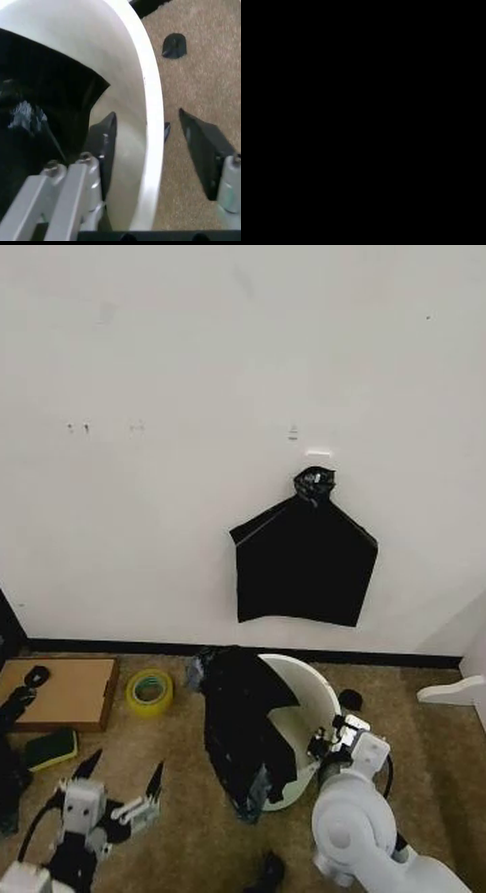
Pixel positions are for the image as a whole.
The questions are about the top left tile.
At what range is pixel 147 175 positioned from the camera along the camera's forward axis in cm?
9.6

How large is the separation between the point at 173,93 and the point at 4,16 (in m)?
0.318

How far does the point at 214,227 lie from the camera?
0.273 metres

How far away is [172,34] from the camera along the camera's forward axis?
42.1 centimetres

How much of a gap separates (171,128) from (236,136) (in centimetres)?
12.8

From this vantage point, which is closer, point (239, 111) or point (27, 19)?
point (27, 19)

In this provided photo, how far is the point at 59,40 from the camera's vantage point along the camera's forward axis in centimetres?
21.7

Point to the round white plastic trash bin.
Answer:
[147,126]

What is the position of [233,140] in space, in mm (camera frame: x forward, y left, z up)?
(307, -225, -30)

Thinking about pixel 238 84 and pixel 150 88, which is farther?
pixel 238 84

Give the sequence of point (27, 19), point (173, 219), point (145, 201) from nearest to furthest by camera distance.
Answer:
point (145, 201) < point (27, 19) < point (173, 219)

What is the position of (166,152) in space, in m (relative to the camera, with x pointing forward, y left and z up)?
(0.340, -0.098, -0.051)

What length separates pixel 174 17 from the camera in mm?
436

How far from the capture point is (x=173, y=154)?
33.5cm

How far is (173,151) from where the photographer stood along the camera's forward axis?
336mm

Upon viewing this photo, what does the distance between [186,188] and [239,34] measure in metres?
0.304

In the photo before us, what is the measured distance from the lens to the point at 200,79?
36.6 cm

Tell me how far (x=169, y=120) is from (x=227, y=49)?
0.191 metres
